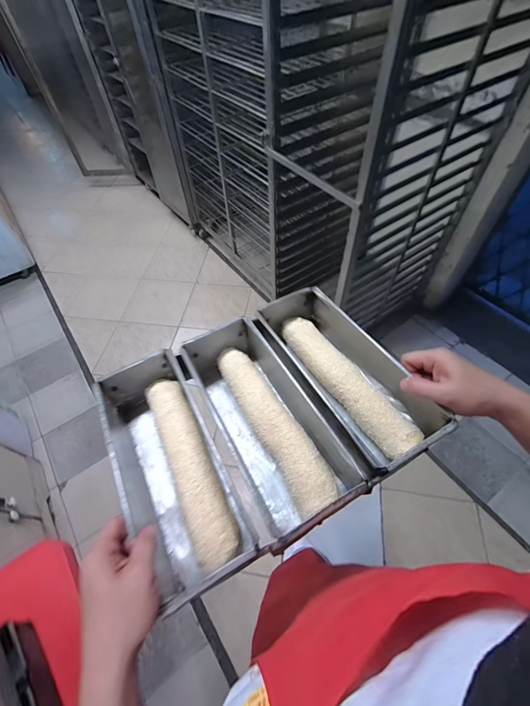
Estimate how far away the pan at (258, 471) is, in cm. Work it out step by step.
Edge pixels: (124, 519), (403, 365)
Actual size ≈ 47.8 cm
Size in the image = sqrt((403 - 124)^2 + (519 - 365)^2) = 319 px
Focal length ≈ 320 px
Depth = focal length * actual size / size in the image = 320 * 47.8 / 319 = 47.9 cm
